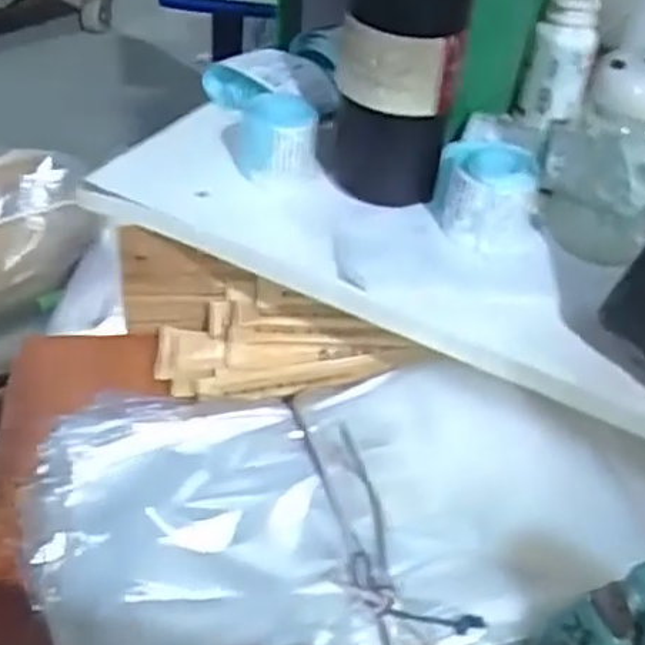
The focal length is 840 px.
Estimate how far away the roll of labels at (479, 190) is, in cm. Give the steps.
Edge pixels: (486, 139), (487, 254)
True span ~ 7.9 cm
Span in pixels = sqrt((487 - 486)**2 + (254 - 139)**2) = 115 px
Distance = focal length * true span / span in pixels = 840 * 7.9 / 115 = 57.7 cm
